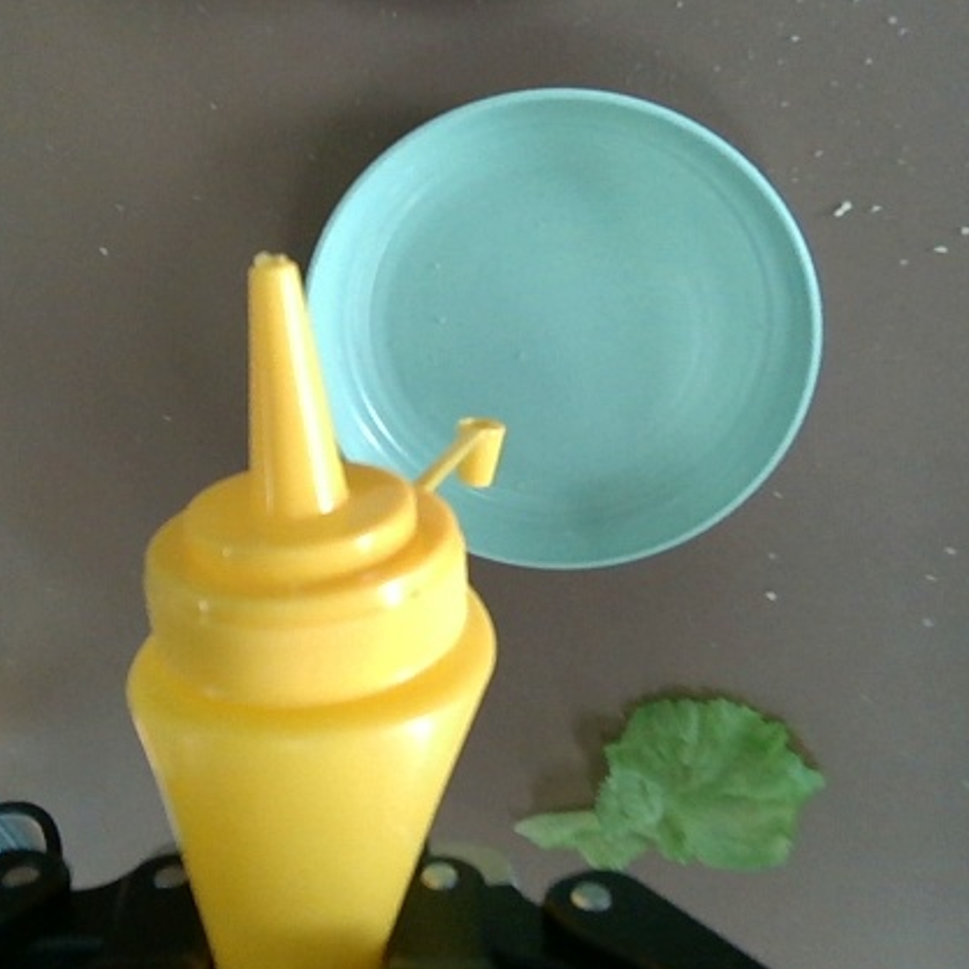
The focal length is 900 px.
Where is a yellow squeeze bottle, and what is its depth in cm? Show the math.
Position in the image: (314, 664)
Edges: (150, 611), (475, 714)
Apparent size = sqrt((475 - 150)^2 + (714 - 611)^2) = 341 px
Physical size ≈ 3.9 cm
Depth = focal length * physical size / apparent size = 900 * 3.9 / 341 = 10.3 cm
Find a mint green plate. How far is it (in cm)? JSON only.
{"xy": [566, 265], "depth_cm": 34.7}
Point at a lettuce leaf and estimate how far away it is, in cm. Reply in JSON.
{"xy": [705, 782], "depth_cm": 47.8}
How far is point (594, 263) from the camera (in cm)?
34.5
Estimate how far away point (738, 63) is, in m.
0.304
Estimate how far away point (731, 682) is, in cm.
45.2
